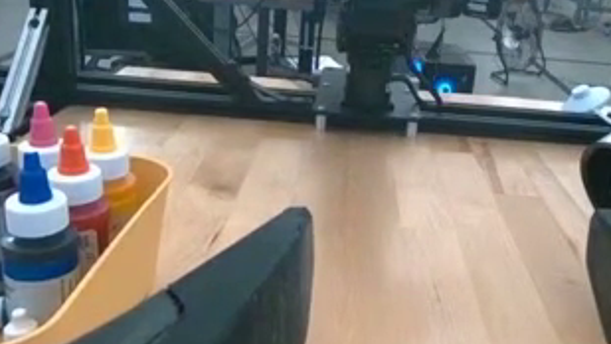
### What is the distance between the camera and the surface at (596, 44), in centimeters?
367.0

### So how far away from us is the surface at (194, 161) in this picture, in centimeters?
63.6

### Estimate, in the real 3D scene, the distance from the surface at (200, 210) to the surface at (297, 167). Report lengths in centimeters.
12.7

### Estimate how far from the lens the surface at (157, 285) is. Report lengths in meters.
0.437

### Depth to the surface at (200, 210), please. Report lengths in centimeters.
53.8

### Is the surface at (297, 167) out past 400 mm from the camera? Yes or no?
yes

